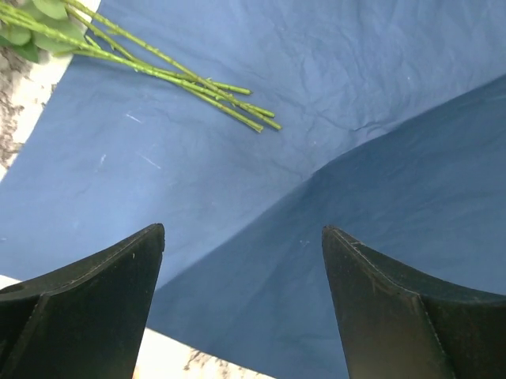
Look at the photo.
Prompt: Are the gripper fingertips closer than 31 centimetres to the blue wrapping paper sheet at (125, 153)? True or false?
Response: True.

